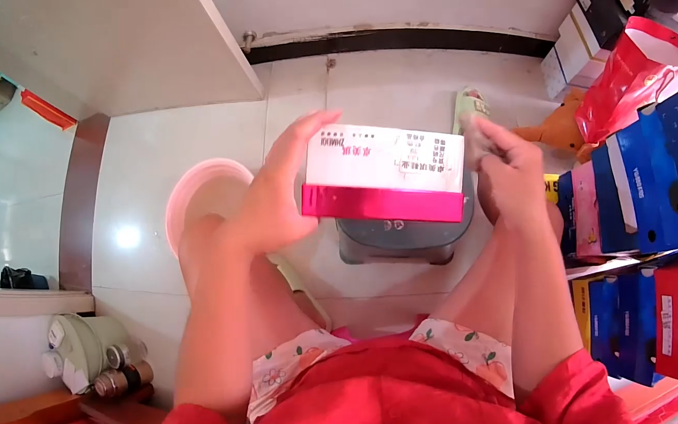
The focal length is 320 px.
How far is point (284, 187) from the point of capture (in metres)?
0.276

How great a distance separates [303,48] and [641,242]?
1.056 meters

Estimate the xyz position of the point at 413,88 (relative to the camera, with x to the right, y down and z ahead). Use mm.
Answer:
(223, -386, 913)

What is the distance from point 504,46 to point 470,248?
29.06 inches

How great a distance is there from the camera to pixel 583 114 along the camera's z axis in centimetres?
60.5

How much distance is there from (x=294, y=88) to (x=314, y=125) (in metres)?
0.823

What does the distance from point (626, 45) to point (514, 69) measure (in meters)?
0.618

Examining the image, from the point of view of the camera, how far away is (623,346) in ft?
1.174

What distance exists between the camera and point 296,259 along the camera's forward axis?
87.3cm

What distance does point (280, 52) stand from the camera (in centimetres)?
96.4

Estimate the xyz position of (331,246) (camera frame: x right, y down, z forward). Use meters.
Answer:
(-0.021, 0.094, 0.865)

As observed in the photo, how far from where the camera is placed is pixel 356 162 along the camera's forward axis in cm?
30.7

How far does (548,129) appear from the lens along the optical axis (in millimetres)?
689

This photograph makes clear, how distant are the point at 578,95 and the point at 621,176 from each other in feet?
1.523

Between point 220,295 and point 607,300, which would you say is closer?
point 220,295

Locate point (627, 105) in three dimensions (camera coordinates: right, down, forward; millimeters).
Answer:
(610, -240, 439)

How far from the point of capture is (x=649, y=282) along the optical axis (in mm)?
306

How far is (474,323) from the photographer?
43.2 cm

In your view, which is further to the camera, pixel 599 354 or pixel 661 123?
pixel 599 354

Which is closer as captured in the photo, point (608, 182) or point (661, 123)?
point (661, 123)

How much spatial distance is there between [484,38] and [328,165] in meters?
0.947
